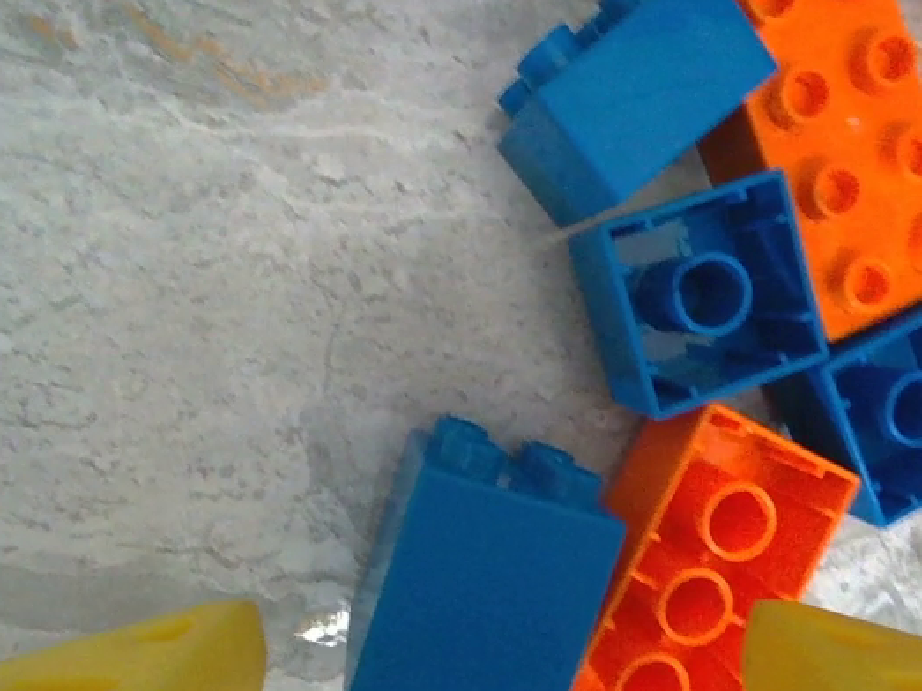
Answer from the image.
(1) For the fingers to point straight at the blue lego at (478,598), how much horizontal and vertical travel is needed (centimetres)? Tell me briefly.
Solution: 0.3 centimetres left and 0.1 centimetres up, then it's aligned.
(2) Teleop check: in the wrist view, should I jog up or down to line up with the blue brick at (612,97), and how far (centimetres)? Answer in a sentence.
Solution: Move 6.6 centimetres up.
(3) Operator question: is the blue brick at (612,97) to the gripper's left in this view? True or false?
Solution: false
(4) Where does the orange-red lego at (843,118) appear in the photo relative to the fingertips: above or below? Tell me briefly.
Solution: The orange-red lego at (843,118) appears above the fingertips in the photo.
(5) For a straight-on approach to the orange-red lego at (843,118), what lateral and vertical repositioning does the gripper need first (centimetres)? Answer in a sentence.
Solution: The move is 5.5 centimetres right and 6.2 centimetres up.
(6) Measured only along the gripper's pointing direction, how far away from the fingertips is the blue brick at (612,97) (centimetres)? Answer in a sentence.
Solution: I'd say 3.3 centimetres.
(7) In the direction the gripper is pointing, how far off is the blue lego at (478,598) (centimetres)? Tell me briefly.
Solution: Something like 0.7 centimetres.
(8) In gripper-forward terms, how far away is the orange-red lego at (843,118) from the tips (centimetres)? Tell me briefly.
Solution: Roughly 5.1 centimetres ahead of the tips.
